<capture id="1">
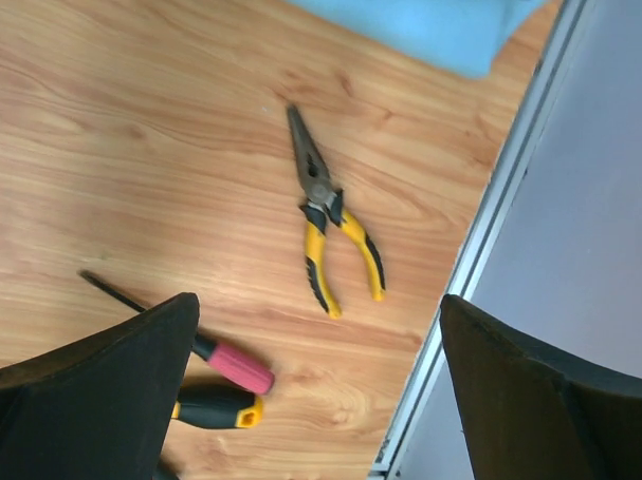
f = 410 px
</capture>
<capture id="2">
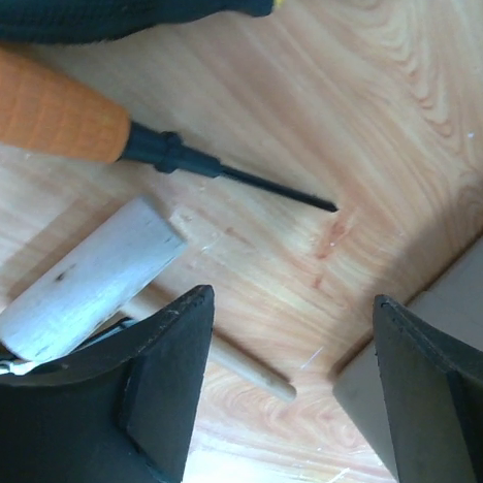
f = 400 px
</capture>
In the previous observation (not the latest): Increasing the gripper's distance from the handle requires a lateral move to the right.
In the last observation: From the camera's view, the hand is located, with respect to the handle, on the right.
